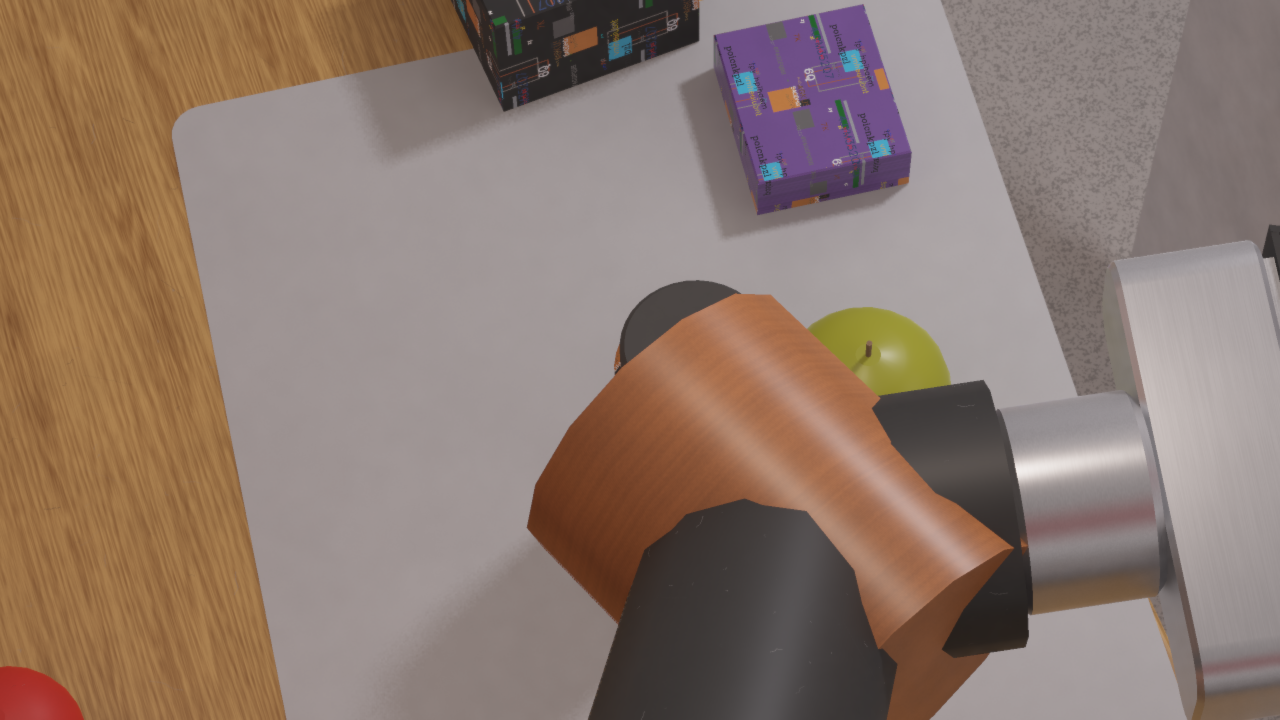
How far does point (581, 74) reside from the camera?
1452 mm

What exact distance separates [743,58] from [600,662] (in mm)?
297

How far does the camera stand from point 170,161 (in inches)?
56.89

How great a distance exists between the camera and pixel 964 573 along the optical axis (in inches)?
35.78

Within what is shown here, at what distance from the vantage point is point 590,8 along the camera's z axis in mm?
1409

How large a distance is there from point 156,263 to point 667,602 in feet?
1.932

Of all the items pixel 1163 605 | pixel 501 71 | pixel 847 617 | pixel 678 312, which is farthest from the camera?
pixel 501 71

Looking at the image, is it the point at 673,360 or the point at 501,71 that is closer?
the point at 673,360

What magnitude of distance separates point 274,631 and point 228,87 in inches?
11.08

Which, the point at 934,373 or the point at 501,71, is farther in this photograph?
the point at 501,71

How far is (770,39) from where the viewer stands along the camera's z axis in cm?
143.6

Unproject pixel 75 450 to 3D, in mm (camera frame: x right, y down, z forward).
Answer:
(-250, 40, 1374)

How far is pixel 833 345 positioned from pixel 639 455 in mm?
390

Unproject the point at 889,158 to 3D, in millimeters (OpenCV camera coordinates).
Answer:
(113, -91, 1406)

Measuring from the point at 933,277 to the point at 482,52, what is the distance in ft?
0.774

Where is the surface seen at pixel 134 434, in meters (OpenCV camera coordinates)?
(-0.224, 0.033, 1.377)

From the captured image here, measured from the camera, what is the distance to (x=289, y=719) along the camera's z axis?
1.311 metres

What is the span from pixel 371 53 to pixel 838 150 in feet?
0.762

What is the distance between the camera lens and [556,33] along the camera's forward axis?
4.643 feet

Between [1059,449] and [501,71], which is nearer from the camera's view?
[1059,449]

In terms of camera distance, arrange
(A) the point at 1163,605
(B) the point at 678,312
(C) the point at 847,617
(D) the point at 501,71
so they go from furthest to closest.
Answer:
1. (D) the point at 501,71
2. (B) the point at 678,312
3. (A) the point at 1163,605
4. (C) the point at 847,617

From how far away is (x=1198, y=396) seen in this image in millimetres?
953

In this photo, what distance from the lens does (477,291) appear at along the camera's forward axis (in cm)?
140.8
